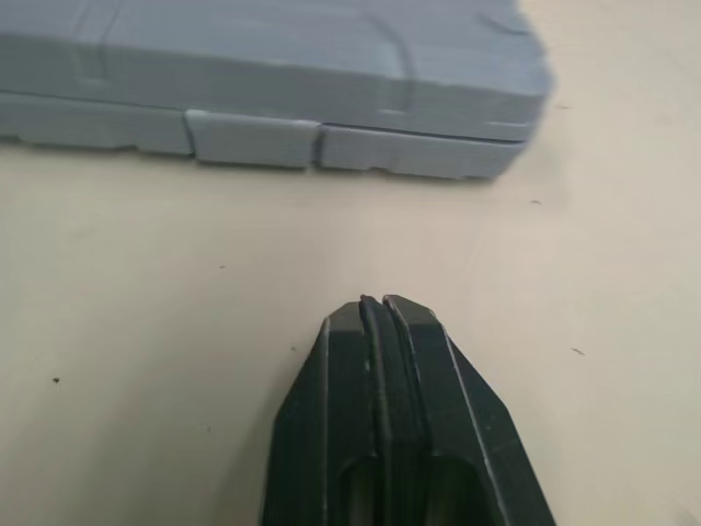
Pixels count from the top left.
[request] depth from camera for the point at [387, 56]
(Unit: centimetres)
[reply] 12.7 cm
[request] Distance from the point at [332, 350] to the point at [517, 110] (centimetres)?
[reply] 10.6 cm
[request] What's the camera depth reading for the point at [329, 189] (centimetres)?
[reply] 14.6 cm
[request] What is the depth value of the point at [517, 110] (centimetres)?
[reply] 13.4 cm
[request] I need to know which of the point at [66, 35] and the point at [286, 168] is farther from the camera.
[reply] The point at [286, 168]
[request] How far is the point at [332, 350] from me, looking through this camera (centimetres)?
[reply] 7.0 cm
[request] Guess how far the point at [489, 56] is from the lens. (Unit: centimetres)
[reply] 13.7 cm
